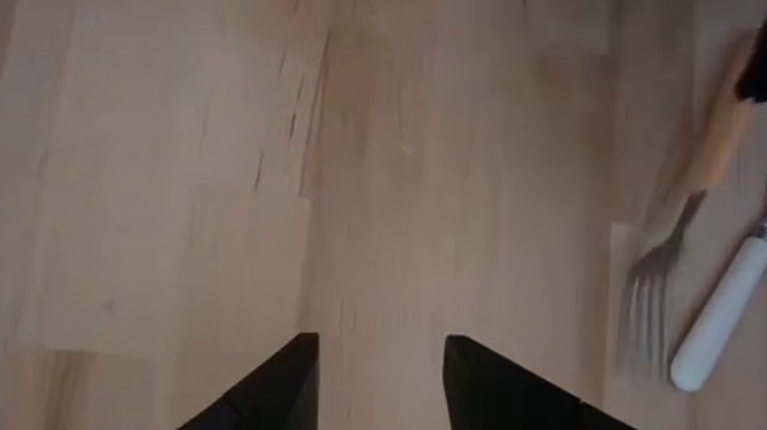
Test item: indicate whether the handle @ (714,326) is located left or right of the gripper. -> right
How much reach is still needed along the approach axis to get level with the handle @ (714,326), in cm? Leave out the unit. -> 12.0
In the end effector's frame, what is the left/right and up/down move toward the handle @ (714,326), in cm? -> 16.0 to the right and 5.0 down
